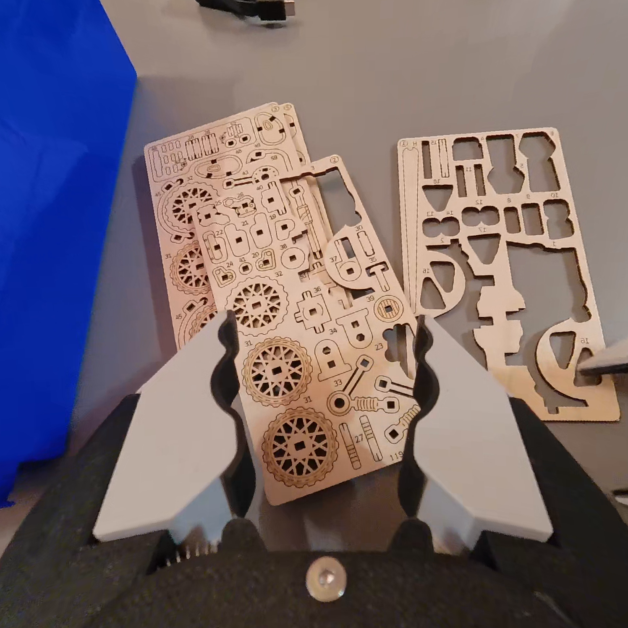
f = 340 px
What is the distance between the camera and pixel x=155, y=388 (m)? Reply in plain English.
The z-distance from the camera to pixel x=155, y=388 is 0.093 m.
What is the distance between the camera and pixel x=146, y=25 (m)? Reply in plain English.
The z-distance from the camera to pixel x=146, y=25 is 0.294 m.
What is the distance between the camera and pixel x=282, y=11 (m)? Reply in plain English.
The z-distance from the camera to pixel x=282, y=11 is 0.262 m.
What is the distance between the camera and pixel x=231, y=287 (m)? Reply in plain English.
The z-distance from the camera to pixel x=231, y=287 is 0.182 m.
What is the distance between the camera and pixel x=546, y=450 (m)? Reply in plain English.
The z-distance from the camera to pixel x=546, y=450 is 0.069 m.
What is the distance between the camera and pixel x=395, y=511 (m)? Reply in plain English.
The z-distance from the camera to pixel x=395, y=511 is 0.137 m.
